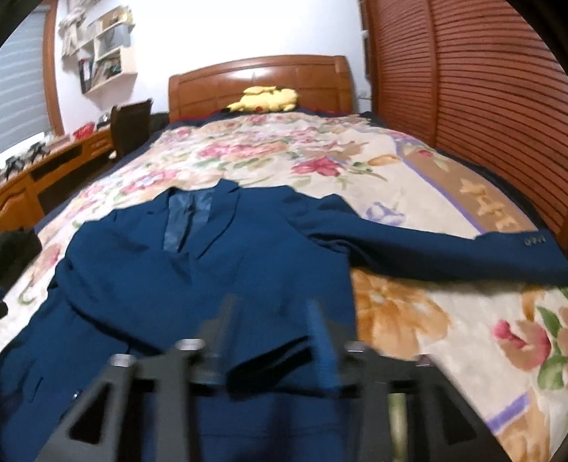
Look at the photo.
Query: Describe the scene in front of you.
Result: I see a bedroom with a wooden-framed bed covered by a floral bedspread, and a navy garment is spread out across it with one sleeve stretched to the right. A yellow plush-looking item lies near the headboard, with a desk and wall shelves to the left and reddish-brown slatted doors to the right. My blurry dark gripper is at the bottom of the view.
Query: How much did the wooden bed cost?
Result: I can't tell what the bed cost from a photo.
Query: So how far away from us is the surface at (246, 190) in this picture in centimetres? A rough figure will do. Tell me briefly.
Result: Estimated at 42cm.
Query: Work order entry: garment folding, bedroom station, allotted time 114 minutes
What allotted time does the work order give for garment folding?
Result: The work order gives an allotted time of 114 minutes.
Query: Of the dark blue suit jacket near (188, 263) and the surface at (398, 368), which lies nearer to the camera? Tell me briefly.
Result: Should be the surface at (398, 368).
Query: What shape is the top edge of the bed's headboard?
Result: The top edge of the headboard is gently curved, rising to an arch in the middle.
